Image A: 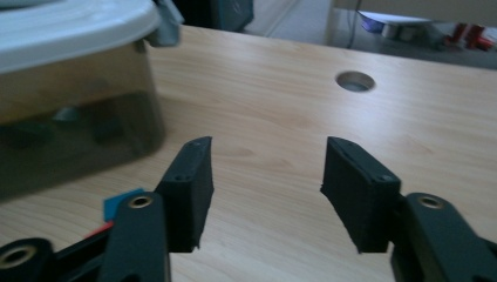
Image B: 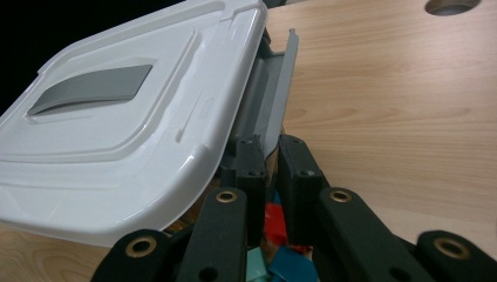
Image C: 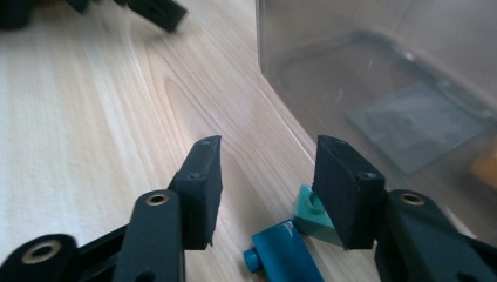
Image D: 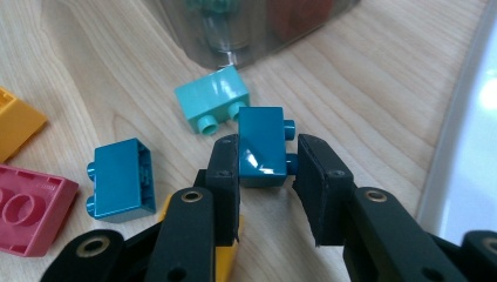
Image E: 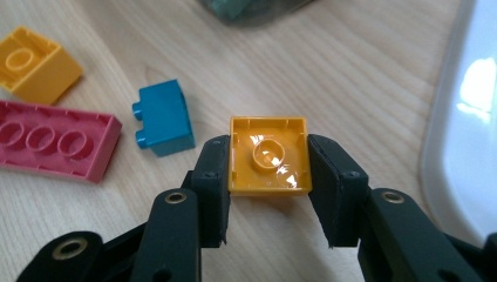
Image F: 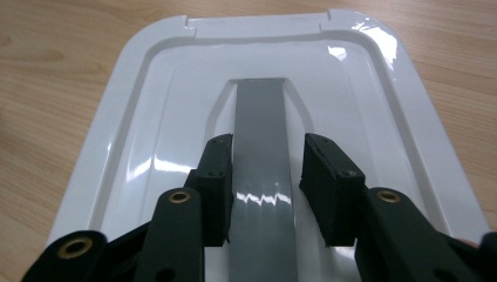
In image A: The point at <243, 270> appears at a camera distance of 0.178 metres.
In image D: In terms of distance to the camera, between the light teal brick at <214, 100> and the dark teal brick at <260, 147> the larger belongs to the light teal brick.
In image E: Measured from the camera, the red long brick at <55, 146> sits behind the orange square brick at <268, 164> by 0.027 metres.
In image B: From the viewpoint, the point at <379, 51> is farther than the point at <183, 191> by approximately 0.193 metres.
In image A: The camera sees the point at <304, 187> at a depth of 0.223 metres.
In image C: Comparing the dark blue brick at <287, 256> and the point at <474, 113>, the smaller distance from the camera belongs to the dark blue brick at <287, 256>.
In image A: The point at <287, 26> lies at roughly 1.991 metres from the camera.
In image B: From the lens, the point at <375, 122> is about 0.227 metres away.
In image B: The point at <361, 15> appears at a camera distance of 0.334 metres.
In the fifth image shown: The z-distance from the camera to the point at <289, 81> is 0.140 metres.
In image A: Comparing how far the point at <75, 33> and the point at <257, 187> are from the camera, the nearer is the point at <75, 33>.
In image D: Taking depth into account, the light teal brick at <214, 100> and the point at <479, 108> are 0.118 metres apart.
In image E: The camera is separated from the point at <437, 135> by 0.115 metres.
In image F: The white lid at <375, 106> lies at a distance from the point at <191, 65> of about 0.106 metres.
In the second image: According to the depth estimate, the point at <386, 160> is 0.203 metres from the camera.
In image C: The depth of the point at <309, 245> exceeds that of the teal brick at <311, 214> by 0.023 metres.
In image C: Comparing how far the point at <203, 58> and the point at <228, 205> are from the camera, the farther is the point at <203, 58>.
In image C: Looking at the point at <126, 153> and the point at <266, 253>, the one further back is the point at <126, 153>.
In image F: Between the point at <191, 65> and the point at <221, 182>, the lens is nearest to the point at <221, 182>.
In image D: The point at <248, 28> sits 0.118 metres from the camera.
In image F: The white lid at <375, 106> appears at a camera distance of 0.133 metres.
